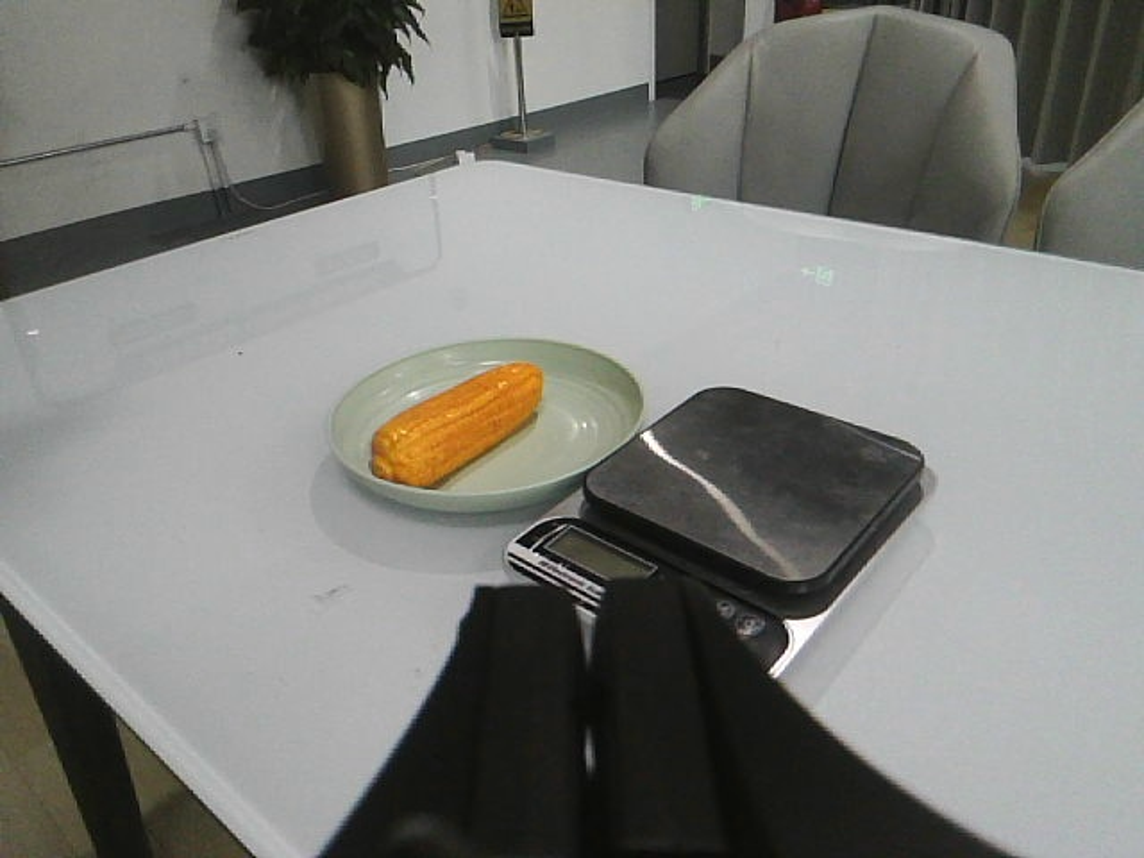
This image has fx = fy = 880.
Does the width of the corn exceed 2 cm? Yes.
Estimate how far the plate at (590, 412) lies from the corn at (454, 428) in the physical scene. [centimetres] Around 10.5 cm.
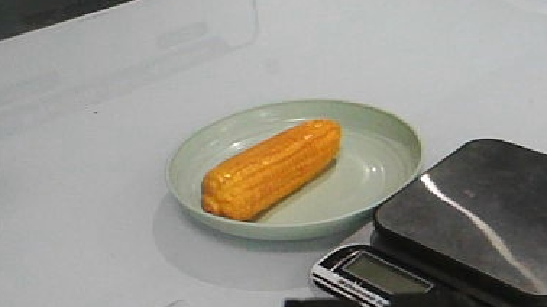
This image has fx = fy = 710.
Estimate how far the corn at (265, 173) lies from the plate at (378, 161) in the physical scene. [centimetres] Around 10.6 cm.
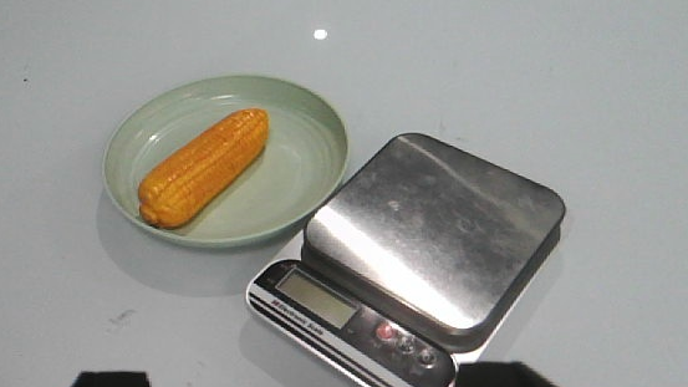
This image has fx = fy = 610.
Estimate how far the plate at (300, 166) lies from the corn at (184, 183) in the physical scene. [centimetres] Around 10.3 cm.
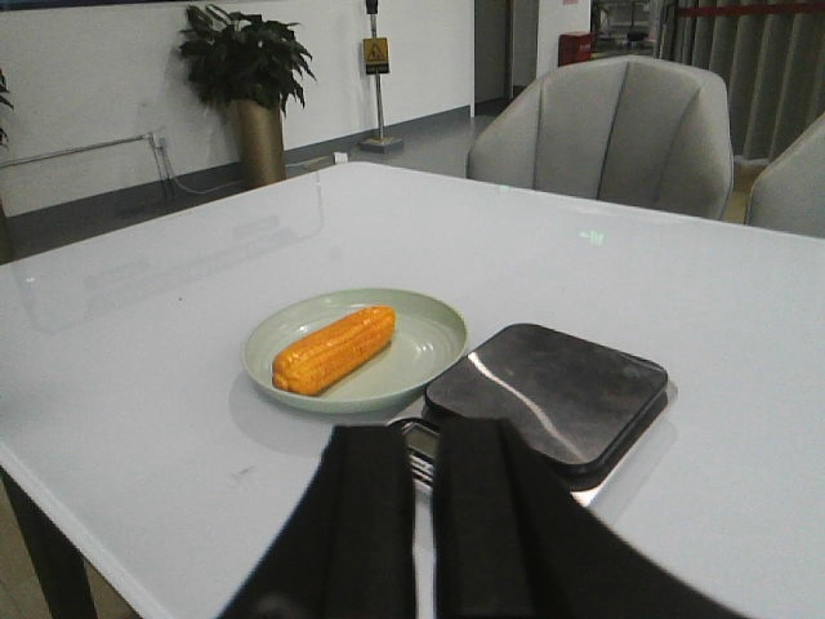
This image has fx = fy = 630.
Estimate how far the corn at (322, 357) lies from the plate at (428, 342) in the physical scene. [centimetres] Around 11.2 cm.
